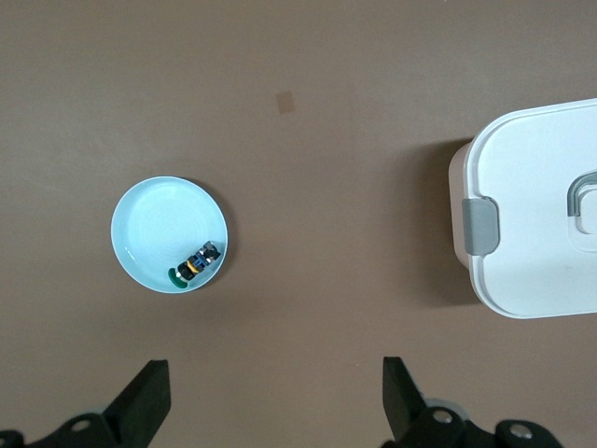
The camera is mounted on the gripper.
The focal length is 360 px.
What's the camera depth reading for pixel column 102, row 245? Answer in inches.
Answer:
23.0
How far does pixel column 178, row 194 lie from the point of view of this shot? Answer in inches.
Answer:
22.2
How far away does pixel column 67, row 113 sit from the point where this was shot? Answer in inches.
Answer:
21.9
